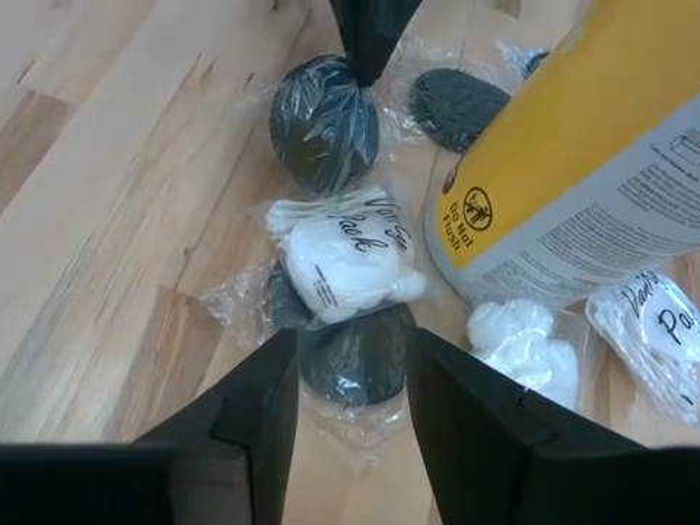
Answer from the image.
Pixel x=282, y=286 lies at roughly 25.1 centimeters from the camera.
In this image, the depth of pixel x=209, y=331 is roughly 24.4 centimeters.
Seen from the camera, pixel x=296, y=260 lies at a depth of 24.6 centimeters.
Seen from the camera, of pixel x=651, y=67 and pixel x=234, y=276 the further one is pixel x=234, y=276.
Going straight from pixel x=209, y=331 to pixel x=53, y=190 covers 11.8 centimeters.
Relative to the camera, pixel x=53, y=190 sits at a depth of 24.8 centimeters.
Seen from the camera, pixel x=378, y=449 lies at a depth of 24.6 centimeters.
